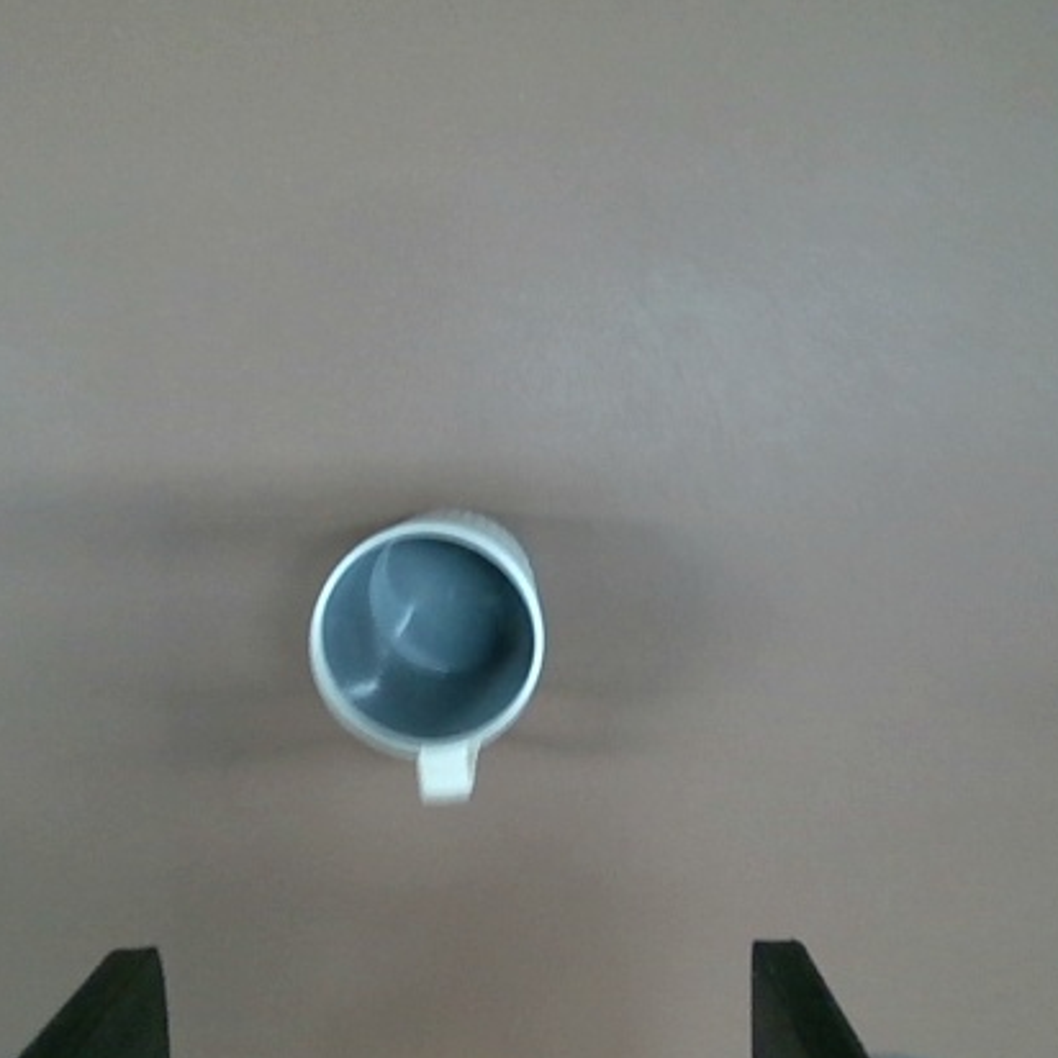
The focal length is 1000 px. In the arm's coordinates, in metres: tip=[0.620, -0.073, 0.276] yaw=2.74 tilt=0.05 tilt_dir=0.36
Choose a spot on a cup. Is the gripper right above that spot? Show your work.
Cup: at (424, 635)
Where the gripper would land: (510, 682)
Gap right in the picture ≈ -0.041 m
Gap up in the picture ≈ 0.003 m
Picture right, in the arm's axes = (cos(yaw), sin(yaw)) = (cos(2.74), sin(2.74)) = (-0.920, 0.391)
Picture up, in the arm's axes = (-sin(yaw), cos(yaw)) = (-0.391, -0.920)
Move = gap right · picture right + gap up · picture up = -0.041 · (-0.920, 0.391) + 0.003 · (-0.391, -0.920) = (0.037, -0.019) m
Target = tip + move = (0.620, -0.073) + (0.037, -0.019) = (0.657, -0.092) m
Length of the move = √(0.037² + (-0.019)²) = 0.042 m
Lined up (within 0.02 m)? 0.042 ≥ 0.02, so no
